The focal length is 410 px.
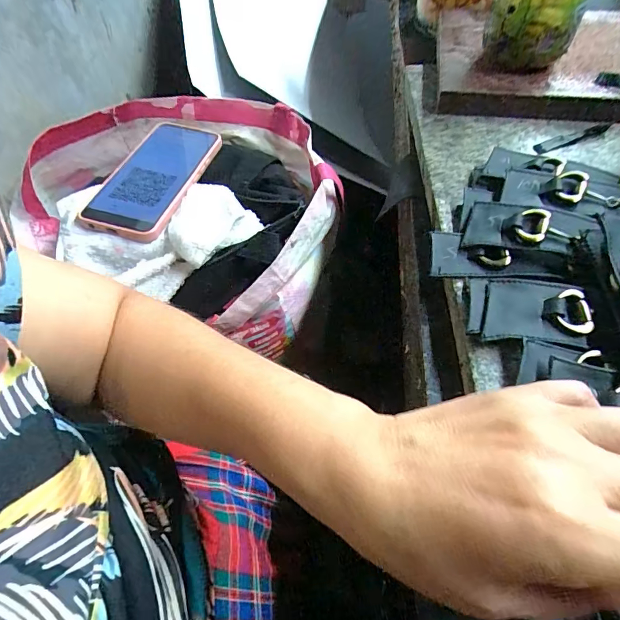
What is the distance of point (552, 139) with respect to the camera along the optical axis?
1.100ft

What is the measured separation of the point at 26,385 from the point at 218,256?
20.1 centimetres

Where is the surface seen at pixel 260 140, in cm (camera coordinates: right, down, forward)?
(-6.0, -20.5, 49.4)

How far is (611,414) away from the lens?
15.0 centimetres

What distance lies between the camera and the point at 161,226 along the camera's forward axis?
37.6 centimetres

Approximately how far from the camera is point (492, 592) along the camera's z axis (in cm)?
13.4

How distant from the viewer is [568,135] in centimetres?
33.8

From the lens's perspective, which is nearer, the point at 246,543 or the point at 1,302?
the point at 1,302

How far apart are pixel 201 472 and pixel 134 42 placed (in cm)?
81.7

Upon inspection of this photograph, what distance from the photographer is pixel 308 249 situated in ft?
1.34

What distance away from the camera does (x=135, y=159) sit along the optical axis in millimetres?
422

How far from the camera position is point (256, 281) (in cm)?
36.7

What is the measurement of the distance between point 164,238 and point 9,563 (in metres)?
0.27

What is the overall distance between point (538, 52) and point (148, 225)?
0.36m

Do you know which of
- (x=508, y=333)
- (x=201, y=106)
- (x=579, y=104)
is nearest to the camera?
(x=508, y=333)

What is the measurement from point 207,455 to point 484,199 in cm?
28.9

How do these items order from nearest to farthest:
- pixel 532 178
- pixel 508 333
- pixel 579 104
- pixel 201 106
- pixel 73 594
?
pixel 73 594 < pixel 508 333 < pixel 532 178 < pixel 579 104 < pixel 201 106

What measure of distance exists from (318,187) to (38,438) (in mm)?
303

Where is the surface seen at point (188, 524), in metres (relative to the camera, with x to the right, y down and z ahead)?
(-0.080, 0.141, 0.268)

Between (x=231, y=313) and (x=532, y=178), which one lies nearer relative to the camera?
(x=532, y=178)

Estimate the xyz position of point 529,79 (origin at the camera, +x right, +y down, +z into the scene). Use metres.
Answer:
(0.194, -0.203, 0.359)

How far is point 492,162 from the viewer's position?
302 millimetres

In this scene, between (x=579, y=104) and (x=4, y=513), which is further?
(x=579, y=104)
